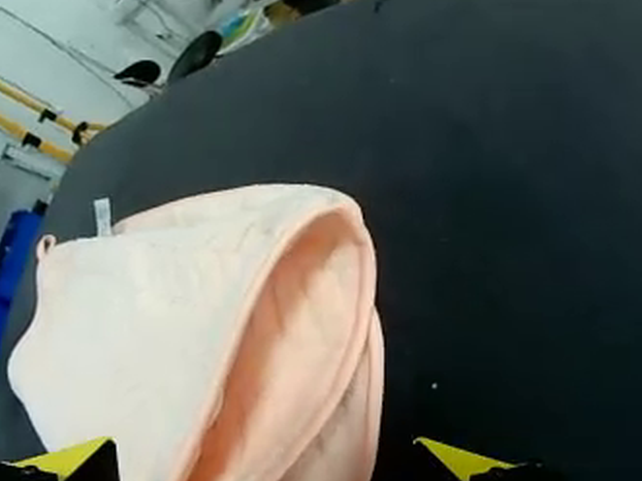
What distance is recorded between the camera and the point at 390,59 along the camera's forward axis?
0.223 m

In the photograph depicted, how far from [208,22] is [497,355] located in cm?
266.9

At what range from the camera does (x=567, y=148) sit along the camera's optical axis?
13.4 cm

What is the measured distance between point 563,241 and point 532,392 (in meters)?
0.051

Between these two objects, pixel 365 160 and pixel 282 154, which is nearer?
pixel 365 160

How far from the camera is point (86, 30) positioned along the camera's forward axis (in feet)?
6.161

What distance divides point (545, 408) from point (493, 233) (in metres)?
0.063

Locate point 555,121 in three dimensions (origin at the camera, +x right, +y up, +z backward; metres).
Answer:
(0.095, 0.051, -0.141)

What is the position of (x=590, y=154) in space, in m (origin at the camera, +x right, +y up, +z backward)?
(0.101, 0.036, -0.126)

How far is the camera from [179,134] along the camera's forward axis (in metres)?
0.373

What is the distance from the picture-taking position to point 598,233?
114 millimetres

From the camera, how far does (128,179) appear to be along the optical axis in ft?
1.349

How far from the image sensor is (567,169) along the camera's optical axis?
5.13 inches

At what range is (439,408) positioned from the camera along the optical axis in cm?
12.2

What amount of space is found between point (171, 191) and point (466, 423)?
0.285 metres

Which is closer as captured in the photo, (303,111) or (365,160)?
(365,160)

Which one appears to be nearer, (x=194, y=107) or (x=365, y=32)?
(x=365, y=32)

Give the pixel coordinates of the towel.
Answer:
(220, 373)
